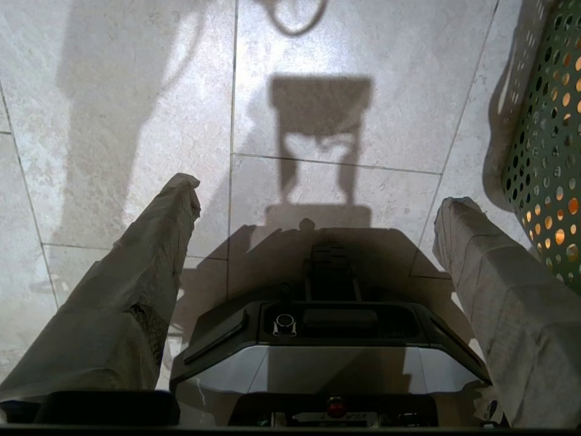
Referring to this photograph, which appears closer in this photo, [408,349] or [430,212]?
[408,349]

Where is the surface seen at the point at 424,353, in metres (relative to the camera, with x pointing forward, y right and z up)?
(0.509, 0.171, -0.174)

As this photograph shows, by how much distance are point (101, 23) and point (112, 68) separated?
0.211 feet

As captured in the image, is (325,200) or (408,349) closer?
(408,349)

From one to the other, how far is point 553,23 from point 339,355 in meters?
0.540

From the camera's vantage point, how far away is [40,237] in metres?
0.743

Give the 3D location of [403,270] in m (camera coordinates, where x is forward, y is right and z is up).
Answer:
(0.792, 0.224, -0.104)

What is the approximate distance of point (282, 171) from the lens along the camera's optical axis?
0.702 m

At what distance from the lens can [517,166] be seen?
0.610 m

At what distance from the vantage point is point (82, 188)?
70.0 centimetres

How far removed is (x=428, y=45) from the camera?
24.37 inches

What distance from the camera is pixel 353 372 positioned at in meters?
0.524

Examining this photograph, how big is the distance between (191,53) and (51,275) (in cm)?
52.6

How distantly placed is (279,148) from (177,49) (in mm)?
222

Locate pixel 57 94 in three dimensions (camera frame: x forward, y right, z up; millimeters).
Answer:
(626, -377, 200)

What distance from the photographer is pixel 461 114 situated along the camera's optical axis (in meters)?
0.665

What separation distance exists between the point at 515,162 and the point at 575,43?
18.7cm

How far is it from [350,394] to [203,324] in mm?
345

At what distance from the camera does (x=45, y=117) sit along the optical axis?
0.641 metres

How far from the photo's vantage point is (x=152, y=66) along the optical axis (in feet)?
2.012
